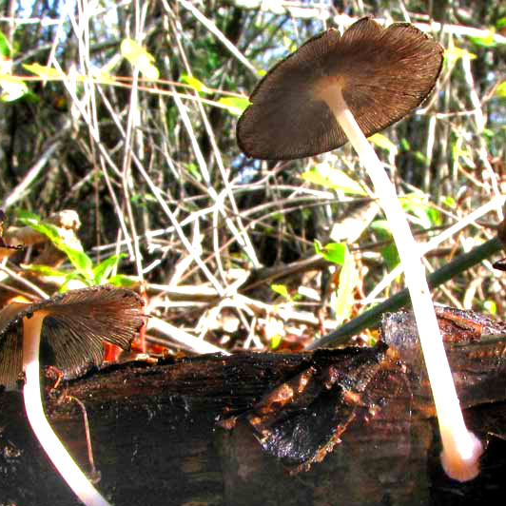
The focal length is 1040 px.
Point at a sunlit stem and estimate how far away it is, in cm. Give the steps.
Position in the image: (420, 300)
Edges: (335, 86), (472, 476)
Size in pixels = √((472 − 335)² + (476 − 86)²) = 413 px
True size ≈ 9.4 cm
Depth = focal length × true size ÷ size in pixels = 1040 × 9.4 ÷ 413 = 23.7 cm
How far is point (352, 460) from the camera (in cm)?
24.3
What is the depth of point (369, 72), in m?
0.271
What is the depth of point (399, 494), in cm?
24.1
